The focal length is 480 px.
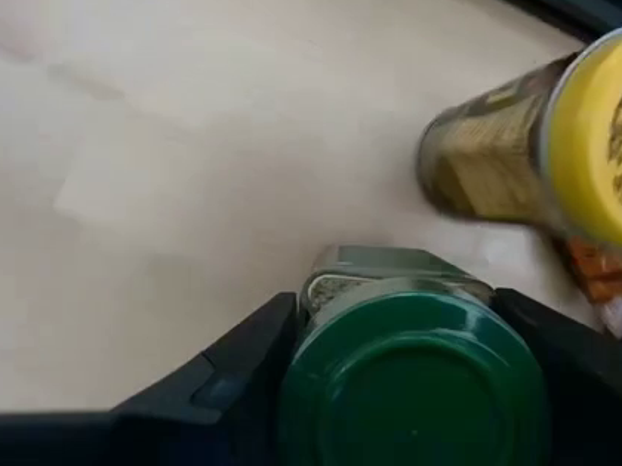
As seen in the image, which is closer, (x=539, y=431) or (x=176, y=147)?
(x=539, y=431)

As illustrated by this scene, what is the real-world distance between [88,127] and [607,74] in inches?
6.68

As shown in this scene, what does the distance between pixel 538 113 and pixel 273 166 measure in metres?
0.107

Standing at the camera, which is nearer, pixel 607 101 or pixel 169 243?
pixel 607 101

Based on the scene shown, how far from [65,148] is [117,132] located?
2.0 cm

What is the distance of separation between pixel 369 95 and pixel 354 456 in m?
0.149

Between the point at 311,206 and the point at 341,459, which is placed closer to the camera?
the point at 341,459

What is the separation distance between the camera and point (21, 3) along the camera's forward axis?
7.03 inches

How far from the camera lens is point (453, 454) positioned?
6.8cm

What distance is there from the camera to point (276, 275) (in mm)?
193

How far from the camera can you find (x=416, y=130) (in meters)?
0.192

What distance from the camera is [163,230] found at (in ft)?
0.619

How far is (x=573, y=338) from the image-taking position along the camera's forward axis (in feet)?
0.250

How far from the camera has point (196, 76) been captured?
0.605 ft

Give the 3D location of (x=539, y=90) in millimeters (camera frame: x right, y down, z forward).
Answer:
(55, -34, 112)

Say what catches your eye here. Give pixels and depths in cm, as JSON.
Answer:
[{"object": "green lid", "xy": [316, 412], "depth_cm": 7.0}, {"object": "green-lidded spice jar", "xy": [413, 404], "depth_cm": 6.8}]

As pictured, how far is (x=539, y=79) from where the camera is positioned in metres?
0.118

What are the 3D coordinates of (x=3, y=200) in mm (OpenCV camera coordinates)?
(-113, -12, 184)
